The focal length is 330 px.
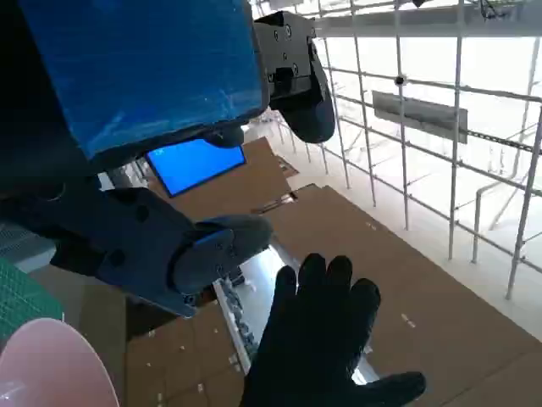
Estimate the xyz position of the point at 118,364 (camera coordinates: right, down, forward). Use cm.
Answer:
(-110.4, 115.8, 240.8)

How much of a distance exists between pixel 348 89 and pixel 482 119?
1.725 metres

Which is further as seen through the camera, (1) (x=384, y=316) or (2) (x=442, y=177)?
(2) (x=442, y=177)

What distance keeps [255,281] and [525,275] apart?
218.2 cm

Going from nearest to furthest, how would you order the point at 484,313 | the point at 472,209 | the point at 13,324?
1. the point at 13,324
2. the point at 484,313
3. the point at 472,209

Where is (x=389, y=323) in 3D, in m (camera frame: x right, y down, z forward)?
(0.788, 0.778, 2.185)

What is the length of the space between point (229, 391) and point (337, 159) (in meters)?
3.275

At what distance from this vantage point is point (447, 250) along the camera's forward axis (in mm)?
2963

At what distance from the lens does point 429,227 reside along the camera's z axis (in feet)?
10.590

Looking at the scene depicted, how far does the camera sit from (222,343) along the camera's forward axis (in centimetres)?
245.7

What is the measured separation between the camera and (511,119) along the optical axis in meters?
2.439

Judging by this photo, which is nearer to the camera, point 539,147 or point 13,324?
point 13,324

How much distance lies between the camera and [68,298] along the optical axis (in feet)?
6.963

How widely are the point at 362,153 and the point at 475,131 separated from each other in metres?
1.518

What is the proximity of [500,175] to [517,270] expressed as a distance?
758 millimetres

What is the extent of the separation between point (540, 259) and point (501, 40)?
1.616m

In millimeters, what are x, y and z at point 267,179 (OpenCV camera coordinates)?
(-30, -292, 3691)

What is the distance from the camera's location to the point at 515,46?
224.3 centimetres

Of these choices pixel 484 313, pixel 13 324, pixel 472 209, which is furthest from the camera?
pixel 472 209

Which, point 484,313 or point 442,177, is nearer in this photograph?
point 484,313

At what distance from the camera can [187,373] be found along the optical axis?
2294mm

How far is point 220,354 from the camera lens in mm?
2387

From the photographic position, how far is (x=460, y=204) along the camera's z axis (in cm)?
303.4
